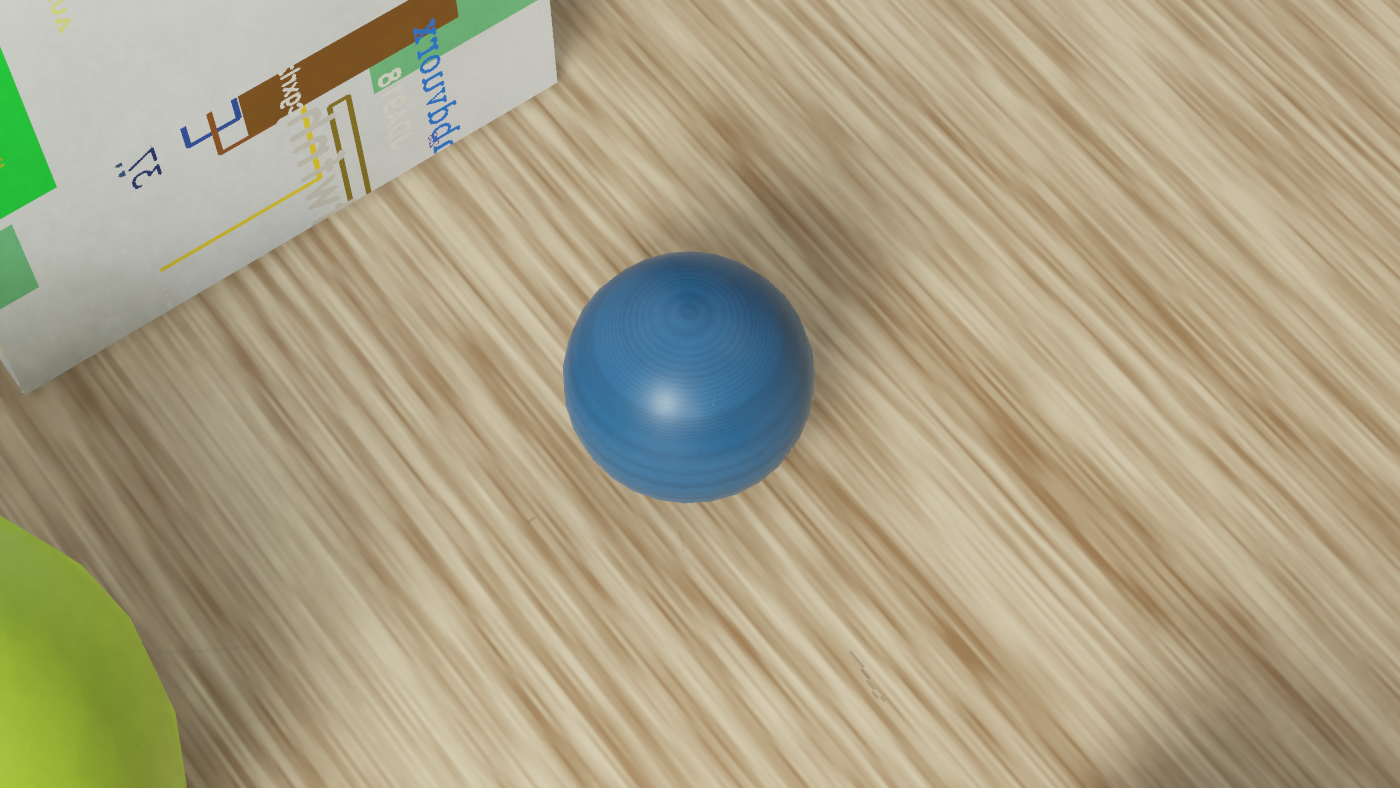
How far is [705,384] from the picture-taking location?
33.1cm

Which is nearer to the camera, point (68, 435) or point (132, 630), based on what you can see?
point (132, 630)

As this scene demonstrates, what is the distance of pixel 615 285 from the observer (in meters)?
0.34

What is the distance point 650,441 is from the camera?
0.33 metres

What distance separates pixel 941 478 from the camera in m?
0.36

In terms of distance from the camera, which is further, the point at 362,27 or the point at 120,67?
the point at 362,27

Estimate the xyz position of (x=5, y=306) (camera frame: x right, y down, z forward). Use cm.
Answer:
(-9.3, -1.2, 34.7)

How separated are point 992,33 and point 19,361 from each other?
152mm

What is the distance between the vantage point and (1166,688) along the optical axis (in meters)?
0.34

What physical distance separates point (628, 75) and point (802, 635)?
0.311 feet

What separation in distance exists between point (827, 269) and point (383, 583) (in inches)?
3.10

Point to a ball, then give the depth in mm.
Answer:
(688,377), 330 mm

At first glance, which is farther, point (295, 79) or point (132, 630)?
point (295, 79)

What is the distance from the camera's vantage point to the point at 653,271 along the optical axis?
33.9 centimetres

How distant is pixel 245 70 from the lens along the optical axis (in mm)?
341

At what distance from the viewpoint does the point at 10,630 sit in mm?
283

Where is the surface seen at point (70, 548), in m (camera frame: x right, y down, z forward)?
(-0.086, 0.021, 0.354)

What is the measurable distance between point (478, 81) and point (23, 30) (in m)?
0.08
